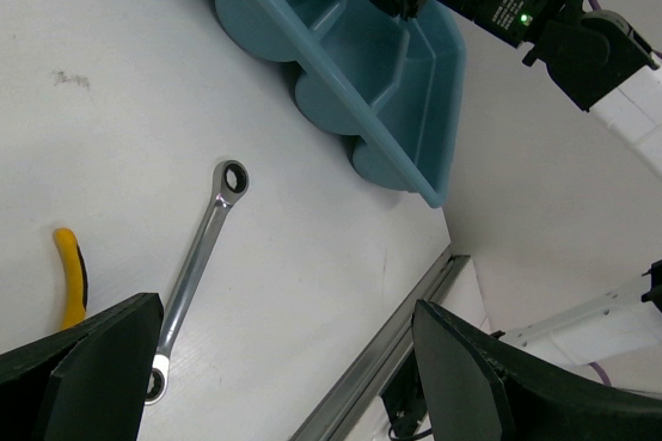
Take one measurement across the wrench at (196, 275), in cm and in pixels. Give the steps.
Actual size ≈ 22.8 cm
Opposite edges: (151, 403), (237, 162)
Apparent size = sqrt((237 - 151)^2 + (403 - 162)^2) = 256 px
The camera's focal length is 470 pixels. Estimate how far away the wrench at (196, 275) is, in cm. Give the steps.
Distance from the camera = focal length * actual size / apparent size = 470 * 22.8 / 256 = 41.9 cm
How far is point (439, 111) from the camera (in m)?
0.66
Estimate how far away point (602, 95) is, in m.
0.38
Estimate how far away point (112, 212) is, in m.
0.36
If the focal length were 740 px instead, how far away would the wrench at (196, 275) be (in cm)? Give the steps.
Distance from the camera = focal length * actual size / apparent size = 740 * 22.8 / 256 = 65.9 cm
